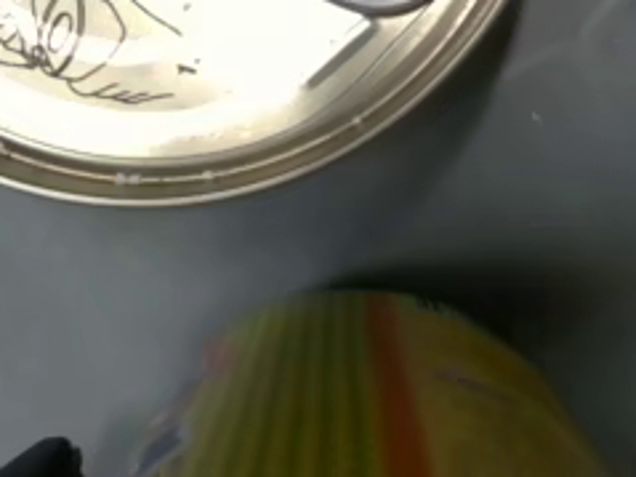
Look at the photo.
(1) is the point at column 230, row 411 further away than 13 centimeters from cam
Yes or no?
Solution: no
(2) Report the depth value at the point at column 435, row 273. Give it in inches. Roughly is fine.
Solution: 4
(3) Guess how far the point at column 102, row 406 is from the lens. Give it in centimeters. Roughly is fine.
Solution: 12
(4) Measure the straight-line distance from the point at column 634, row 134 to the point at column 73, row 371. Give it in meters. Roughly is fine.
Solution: 0.08
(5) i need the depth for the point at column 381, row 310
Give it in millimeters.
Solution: 106
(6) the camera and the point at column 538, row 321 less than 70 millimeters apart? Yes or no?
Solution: no
